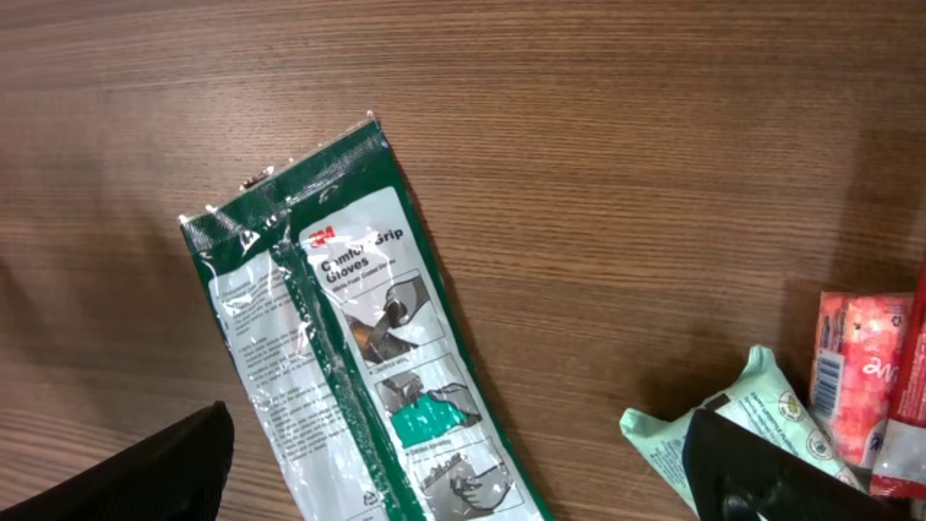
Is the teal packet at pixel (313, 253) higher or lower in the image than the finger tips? The teal packet at pixel (313, 253) is higher in the image.
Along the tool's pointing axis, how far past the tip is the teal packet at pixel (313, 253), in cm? 17.7 cm more.
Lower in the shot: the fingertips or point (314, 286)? The fingertips are lower in the shot.
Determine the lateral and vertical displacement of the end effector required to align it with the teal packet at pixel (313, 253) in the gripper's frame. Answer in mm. Move 85 mm to the left and 39 mm down.
